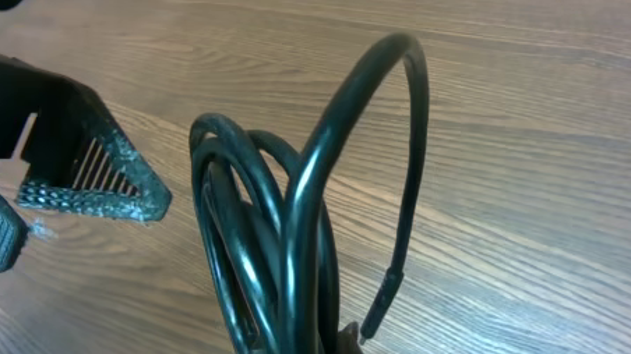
Operator: In this image, which is closer: point x=547, y=186 or point x=546, y=42? Answer in a sentence.
Robot: I'd say point x=547, y=186.
Operator: How much further away from here is point x=517, y=62 than point x=581, y=241? I need it in inches. Answer in a sentence.
Robot: Point x=517, y=62 is farther by 4.4in.
Operator: In terms of distance from the camera, by what margin does point x=295, y=85 exceed point x=129, y=180? I need it in inches. Tell me briefly.
Robot: Roughly 13.3in farther from the camera.
Operator: Compute the norm of the vector from point x=295, y=85 to point x=517, y=62. I need it in inches. Answer in a sentence.
Robot: It's about 9.9in.
Operator: i need the depth for point x=546, y=187
I need it in inches. Tell me briefly.
Robot: Depth: 15.6in.
Operator: What distance is there between point x=129, y=180 and point x=547, y=186? I need it in inches. Tell me briefly.
Robot: roughly 13.6in
